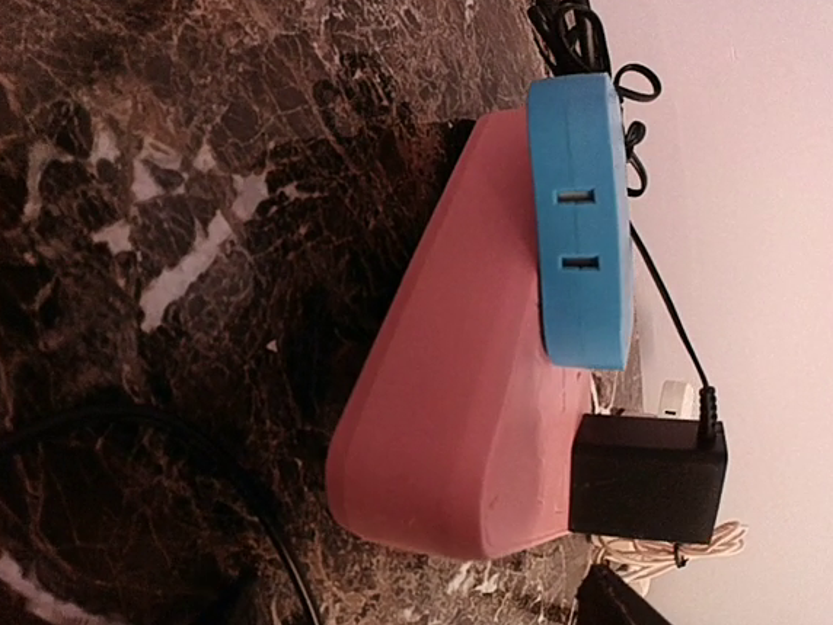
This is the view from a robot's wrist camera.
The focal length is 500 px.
**Question:** Rejecting the object shown higher in the frame, which of the blue block at (x=583, y=220) or the pink socket at (x=441, y=420) would be chosen?
**Answer:** The pink socket.

**Question:** After trading the spots of the black plug at (x=647, y=477) and the pink socket at (x=441, y=420), which way would the pink socket at (x=441, y=420) have moved in the picture, left or right?
**Answer:** Right.

**Question:** Suppose something hits the pink socket at (x=441, y=420) on the side next to the black plug at (x=647, y=477). Does the pink socket at (x=441, y=420) move right or left in the image?
**Answer:** Left.

**Question:** A horizontal line sweeps up the photo from the bottom edge. Which of the blue block at (x=583, y=220) or the pink socket at (x=441, y=420) does it touch first?
**Answer:** The pink socket.

**Question:** In a depth map where nearer surfaces are rendered brighter, which of the black plug at (x=647, y=477) or the blue block at (x=583, y=220) would appear darker?
**Answer:** The black plug.

**Question:** Would it be wrong to say the blue block at (x=583, y=220) is in the left half of the picture?
**Answer:** Yes.

